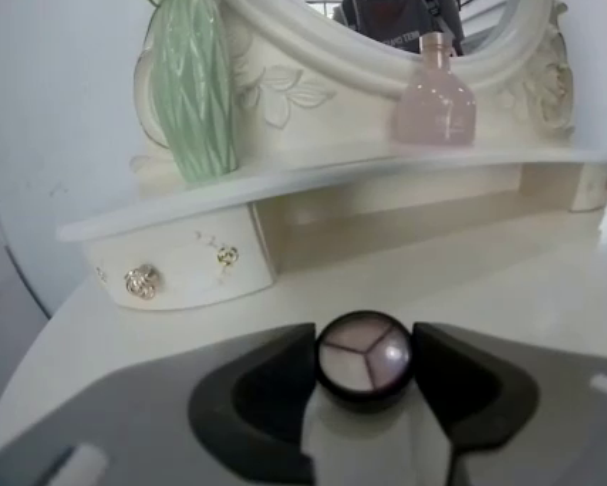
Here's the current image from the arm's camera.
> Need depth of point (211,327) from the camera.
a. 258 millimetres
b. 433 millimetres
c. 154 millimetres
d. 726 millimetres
c.
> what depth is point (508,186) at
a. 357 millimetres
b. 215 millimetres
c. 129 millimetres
b.
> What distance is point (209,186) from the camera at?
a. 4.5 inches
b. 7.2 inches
a.
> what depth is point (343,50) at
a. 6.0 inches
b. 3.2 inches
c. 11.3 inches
a.
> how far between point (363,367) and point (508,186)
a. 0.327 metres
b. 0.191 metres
a.
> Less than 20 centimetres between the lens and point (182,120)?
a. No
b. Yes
b.
